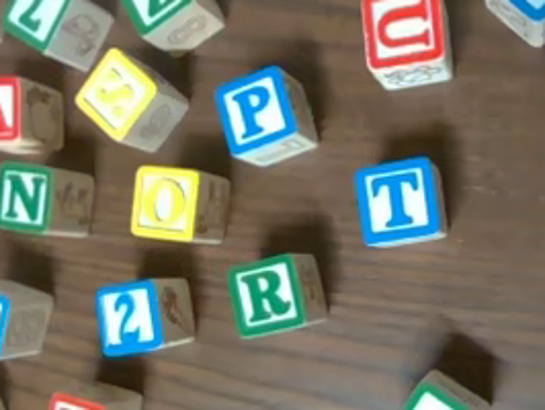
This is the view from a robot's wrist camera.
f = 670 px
Is the yellow cube at column 181, row 197 wider than 20 millimeters in width? Answer in JSON.
Answer: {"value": true}
Which way should someone move the yellow cube at column 181, row 197 so it appears centred left-to-right in the photo, with the camera unchanged? Answer in JSON.
Answer: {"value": "right"}
